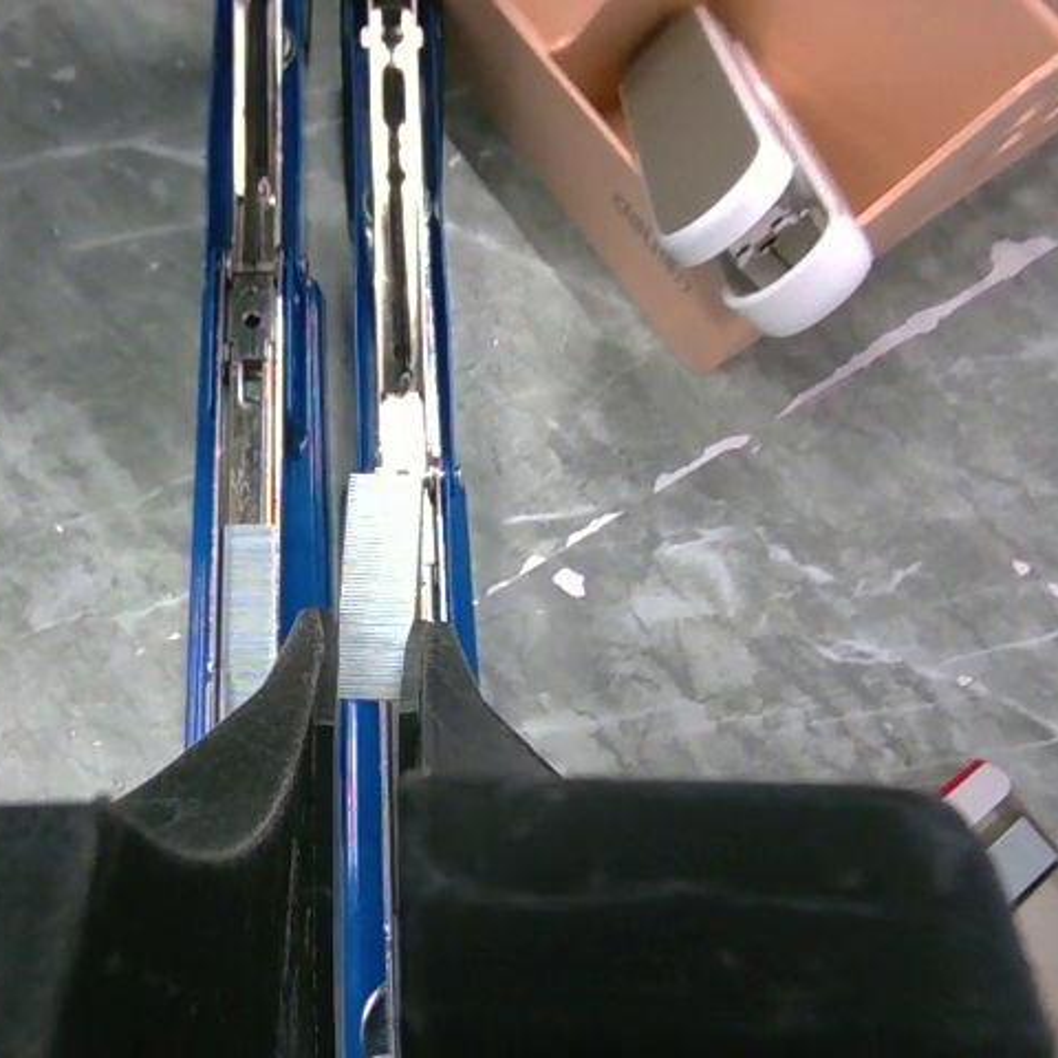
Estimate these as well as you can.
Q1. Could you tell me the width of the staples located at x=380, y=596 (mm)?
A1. About 13 mm

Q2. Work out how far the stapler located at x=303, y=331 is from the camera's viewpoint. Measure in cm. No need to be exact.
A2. About 24 cm

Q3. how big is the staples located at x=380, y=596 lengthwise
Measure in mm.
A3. About 38 mm

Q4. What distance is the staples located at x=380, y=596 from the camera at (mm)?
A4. About 156 mm

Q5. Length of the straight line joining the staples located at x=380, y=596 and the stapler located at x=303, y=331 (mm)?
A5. About 109 mm

